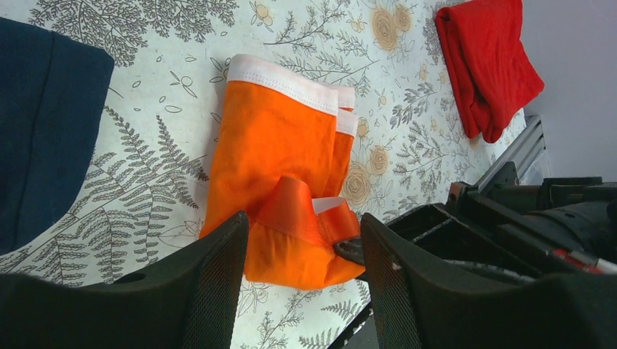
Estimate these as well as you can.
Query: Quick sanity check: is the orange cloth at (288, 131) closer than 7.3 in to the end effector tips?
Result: Yep
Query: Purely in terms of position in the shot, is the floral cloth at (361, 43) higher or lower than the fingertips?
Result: Higher
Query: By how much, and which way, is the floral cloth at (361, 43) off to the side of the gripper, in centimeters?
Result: Right: 5.2 cm
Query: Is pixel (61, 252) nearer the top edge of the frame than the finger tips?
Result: Nope
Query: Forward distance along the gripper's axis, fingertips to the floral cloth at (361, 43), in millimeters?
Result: 216 mm
